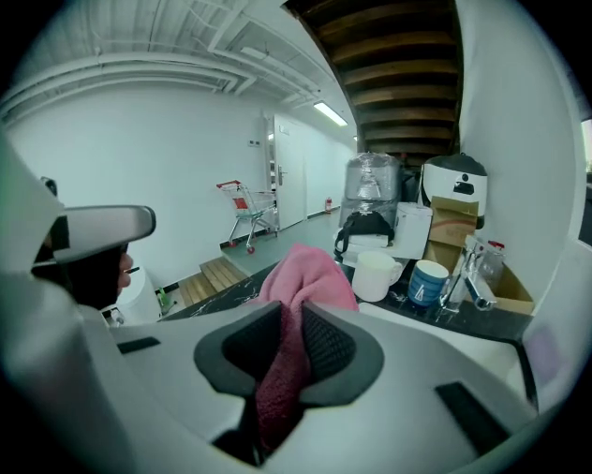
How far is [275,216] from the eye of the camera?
8.032 feet

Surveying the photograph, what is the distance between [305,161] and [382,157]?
2061 millimetres

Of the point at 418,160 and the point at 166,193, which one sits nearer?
the point at 166,193

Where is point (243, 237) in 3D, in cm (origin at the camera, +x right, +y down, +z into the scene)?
(-82.5, 1.0, 211.9)

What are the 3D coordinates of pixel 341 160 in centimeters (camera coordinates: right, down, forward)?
(141.7, -236.4, 393.8)

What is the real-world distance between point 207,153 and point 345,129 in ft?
12.58

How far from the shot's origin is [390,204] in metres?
1.08

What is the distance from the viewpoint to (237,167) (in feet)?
5.86

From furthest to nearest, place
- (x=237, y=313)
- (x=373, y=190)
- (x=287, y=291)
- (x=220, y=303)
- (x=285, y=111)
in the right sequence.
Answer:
(x=285, y=111), (x=373, y=190), (x=220, y=303), (x=287, y=291), (x=237, y=313)

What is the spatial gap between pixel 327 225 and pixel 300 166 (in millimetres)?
1318

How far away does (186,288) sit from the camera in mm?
1354

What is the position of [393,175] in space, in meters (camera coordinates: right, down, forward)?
(0.862, -0.533, 1.035)

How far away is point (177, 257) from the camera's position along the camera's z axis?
143.9 cm

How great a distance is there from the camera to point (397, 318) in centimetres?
23.3

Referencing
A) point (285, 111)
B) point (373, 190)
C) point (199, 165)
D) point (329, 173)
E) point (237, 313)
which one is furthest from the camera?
point (329, 173)

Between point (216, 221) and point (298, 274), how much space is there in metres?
1.97

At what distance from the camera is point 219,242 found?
185.1 cm

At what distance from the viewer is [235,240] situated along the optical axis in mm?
2030

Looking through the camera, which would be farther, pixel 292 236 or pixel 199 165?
pixel 292 236

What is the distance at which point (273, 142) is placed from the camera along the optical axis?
1991mm

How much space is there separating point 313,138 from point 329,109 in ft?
2.73

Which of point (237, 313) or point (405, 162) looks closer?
point (237, 313)

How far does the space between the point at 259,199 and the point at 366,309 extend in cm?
213.5
